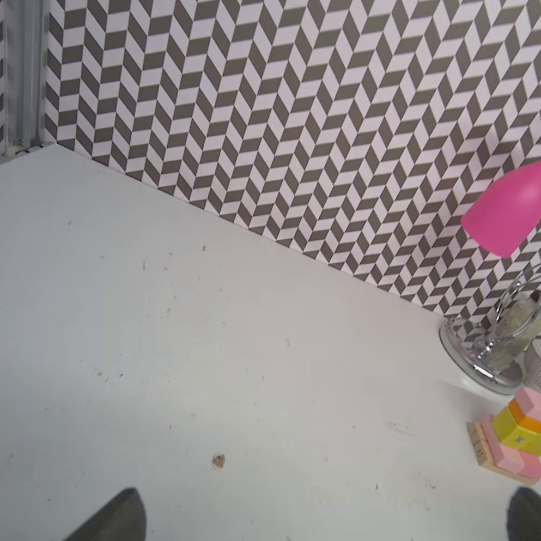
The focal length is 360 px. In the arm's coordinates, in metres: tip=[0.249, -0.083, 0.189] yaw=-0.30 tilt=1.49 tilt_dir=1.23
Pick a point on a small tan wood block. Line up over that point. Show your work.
Small tan wood block: at (482, 453)
Spot straight below the gripper: below the image
Gap right in the image ~ 0.291 m
Gap up in the image ~ 0.220 m
Image right, in the arm's axes = (cos(yaw), sin(yaw)) = (cos(-0.30), sin(-0.30)) = (0.955, -0.296)
Image up, in the arm's axes = (-sin(yaw), cos(yaw)) = (0.296, 0.955)
Move = gap right * image right + gap up * image up = 0.291 * (0.955, -0.296) + 0.220 * (0.296, 0.955) = (0.343, 0.124) m
Target = tip + move = (0.249, -0.083) + (0.343, 0.124) = (0.592, 0.041) m
Length of the move = sqrt(0.343**2 + 0.124**2) = 0.365 m
Lined up before moving (within 0.02 m)? 0.365 >= 0.02, so no
